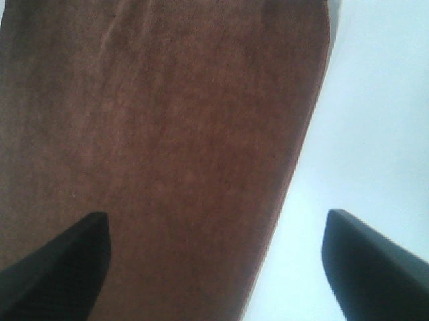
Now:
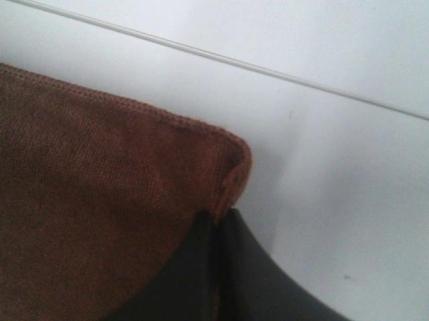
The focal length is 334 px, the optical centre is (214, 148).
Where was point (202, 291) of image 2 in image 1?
on the gripper
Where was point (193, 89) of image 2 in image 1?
out of view
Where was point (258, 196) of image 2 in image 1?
out of view
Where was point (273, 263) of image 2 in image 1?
on the gripper
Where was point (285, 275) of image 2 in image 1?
on the gripper
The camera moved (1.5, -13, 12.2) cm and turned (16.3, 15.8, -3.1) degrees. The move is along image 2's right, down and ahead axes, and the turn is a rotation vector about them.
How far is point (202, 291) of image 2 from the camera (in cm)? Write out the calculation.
In image 1: it moves with the camera, so can't triangulate
Depth by eye ≈ 6.9 cm
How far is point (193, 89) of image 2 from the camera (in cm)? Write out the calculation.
In image 1: out of view, so can't triangulate
Depth by eye ≈ 17.3 cm
